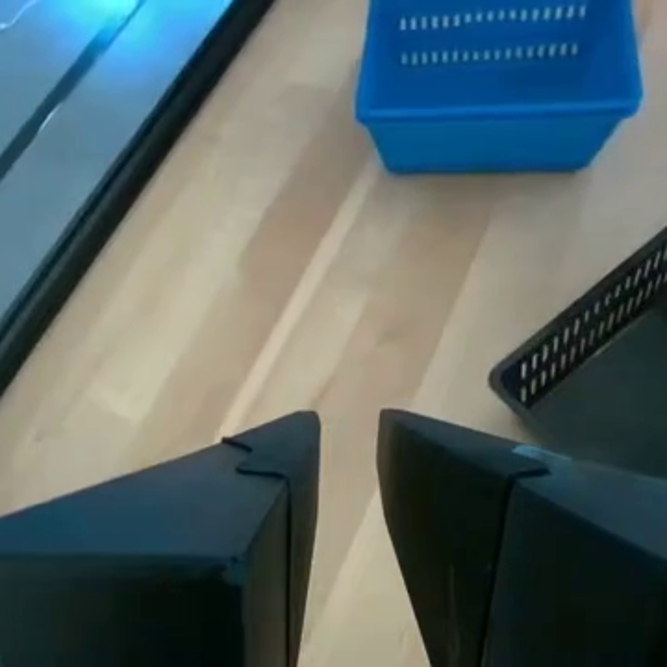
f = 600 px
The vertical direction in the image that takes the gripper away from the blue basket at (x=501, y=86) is down.
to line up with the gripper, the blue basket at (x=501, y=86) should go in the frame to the left.
